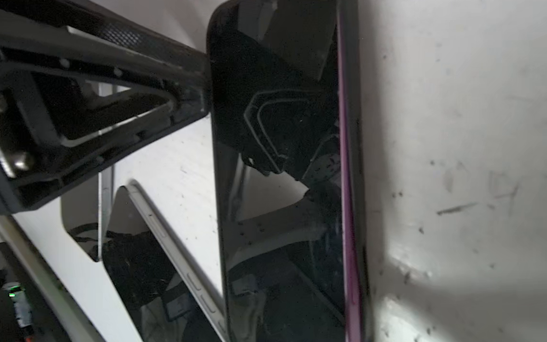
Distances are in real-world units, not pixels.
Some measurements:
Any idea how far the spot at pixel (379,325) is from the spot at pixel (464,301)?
32 millimetres

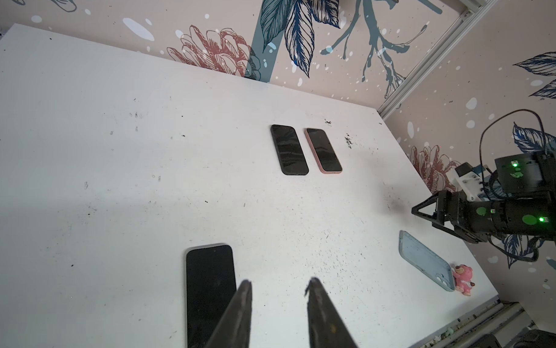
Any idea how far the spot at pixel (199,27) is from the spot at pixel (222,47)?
72 millimetres

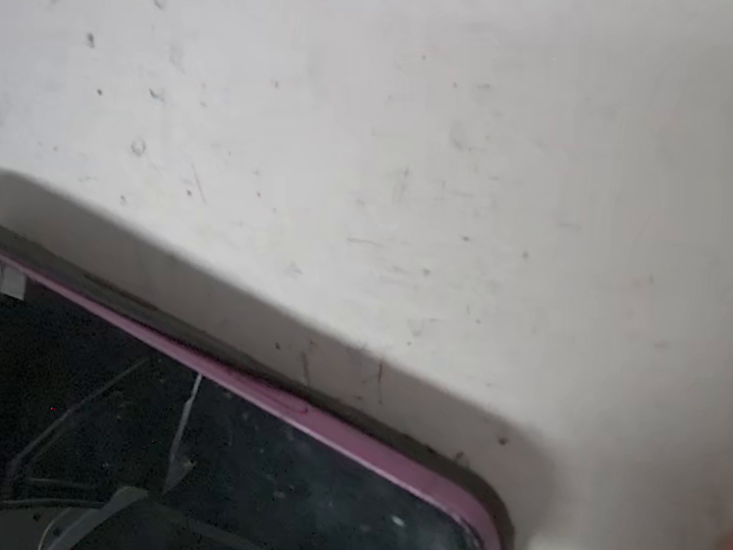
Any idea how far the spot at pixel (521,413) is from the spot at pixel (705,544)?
38 millimetres

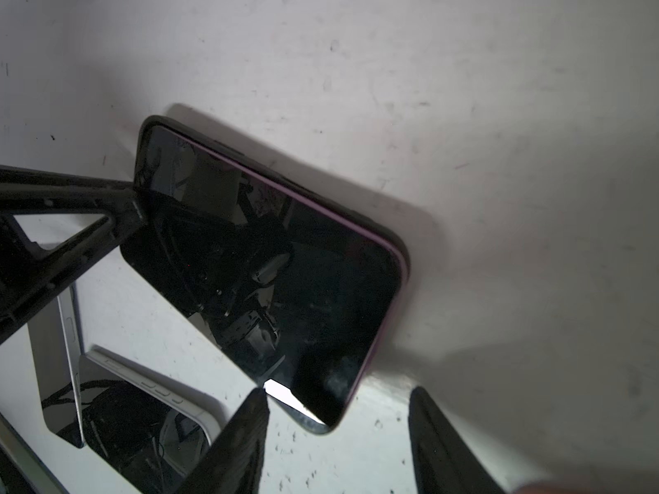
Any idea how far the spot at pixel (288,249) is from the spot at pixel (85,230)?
103 millimetres

